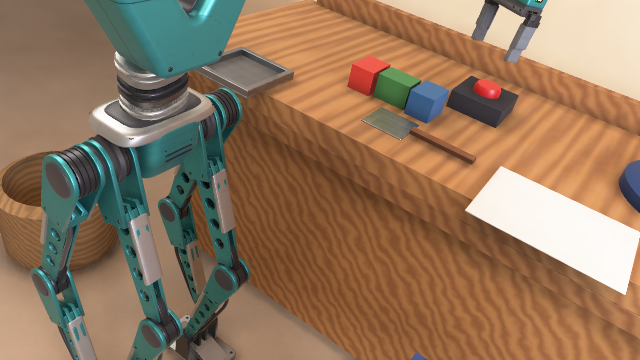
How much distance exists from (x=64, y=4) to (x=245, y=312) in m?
2.74

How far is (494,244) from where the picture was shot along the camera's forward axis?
103.6 cm

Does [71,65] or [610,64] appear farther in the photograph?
[71,65]

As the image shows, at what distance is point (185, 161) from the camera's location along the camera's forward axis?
3.450ft

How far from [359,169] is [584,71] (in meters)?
1.07

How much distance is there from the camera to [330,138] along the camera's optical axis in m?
1.17

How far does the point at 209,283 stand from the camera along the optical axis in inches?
47.43

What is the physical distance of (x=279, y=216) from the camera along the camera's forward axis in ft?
4.80

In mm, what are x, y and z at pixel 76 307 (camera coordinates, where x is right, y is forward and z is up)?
(-531, 1118, -278)

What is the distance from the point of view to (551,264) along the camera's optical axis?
982mm

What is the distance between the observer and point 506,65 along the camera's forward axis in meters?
1.54

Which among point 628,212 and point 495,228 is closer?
point 495,228

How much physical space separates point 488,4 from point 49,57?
252.0 centimetres

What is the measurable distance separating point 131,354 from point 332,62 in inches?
35.58

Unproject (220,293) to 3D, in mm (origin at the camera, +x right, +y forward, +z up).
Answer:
(-232, 1195, -265)

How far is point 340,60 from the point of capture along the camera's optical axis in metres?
1.47

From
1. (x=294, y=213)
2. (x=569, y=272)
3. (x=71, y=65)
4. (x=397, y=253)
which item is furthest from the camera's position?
(x=71, y=65)

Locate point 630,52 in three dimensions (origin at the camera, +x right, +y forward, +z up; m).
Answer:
(1.002, 1.653, 0.412)

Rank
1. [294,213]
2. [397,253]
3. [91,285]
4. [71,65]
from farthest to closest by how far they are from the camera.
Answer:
1. [71,65]
2. [91,285]
3. [294,213]
4. [397,253]

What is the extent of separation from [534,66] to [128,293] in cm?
142.3

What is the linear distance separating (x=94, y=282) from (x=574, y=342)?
1379 millimetres

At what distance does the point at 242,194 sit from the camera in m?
1.52
